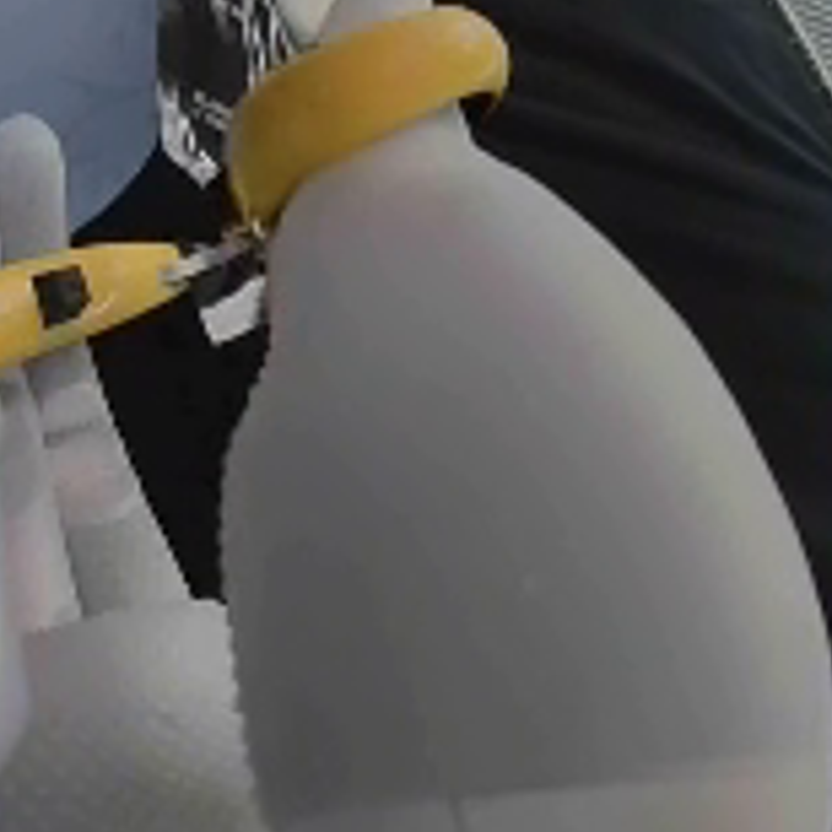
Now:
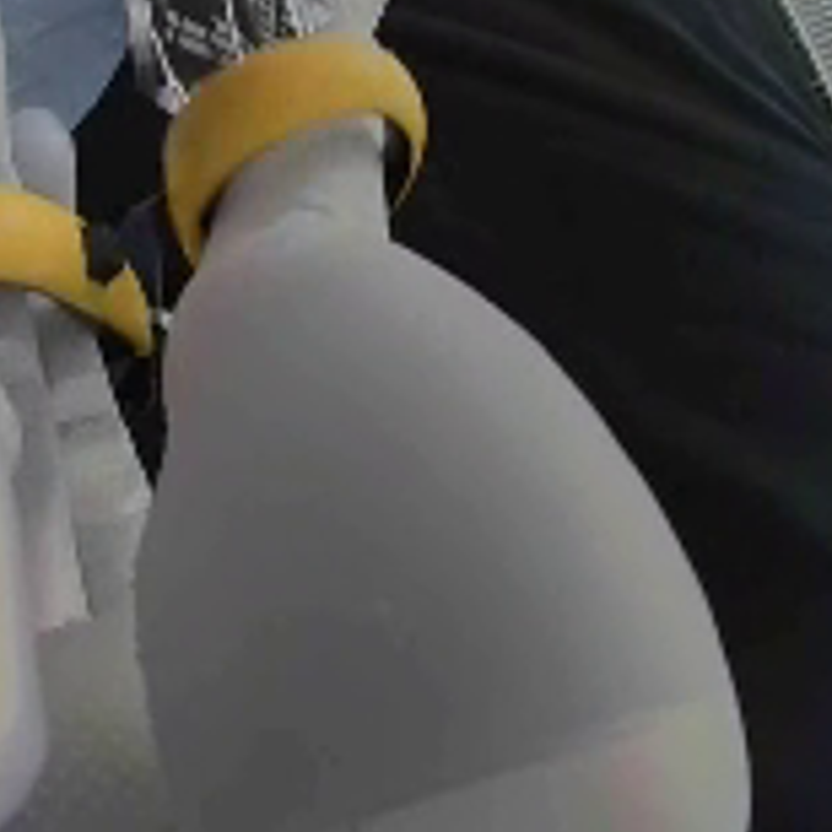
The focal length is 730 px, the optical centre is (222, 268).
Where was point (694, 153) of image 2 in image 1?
[721, 204]
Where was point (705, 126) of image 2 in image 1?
[731, 176]
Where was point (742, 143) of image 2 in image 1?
[769, 190]
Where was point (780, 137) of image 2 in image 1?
[807, 182]
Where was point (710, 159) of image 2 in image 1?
[737, 208]
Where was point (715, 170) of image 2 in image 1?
[743, 219]
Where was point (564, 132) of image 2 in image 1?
[592, 190]
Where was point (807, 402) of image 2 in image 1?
out of view
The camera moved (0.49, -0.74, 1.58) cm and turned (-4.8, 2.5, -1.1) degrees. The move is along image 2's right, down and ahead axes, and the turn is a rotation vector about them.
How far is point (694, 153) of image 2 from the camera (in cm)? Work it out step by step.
Match in image 1: (721, 204)
Lens distortion: too large to triangulate
Depth by eye ≈ 112.9 cm
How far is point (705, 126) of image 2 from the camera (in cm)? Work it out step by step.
Match in image 1: (731, 176)
Lens distortion: too large to triangulate
Depth by eye ≈ 117.3 cm
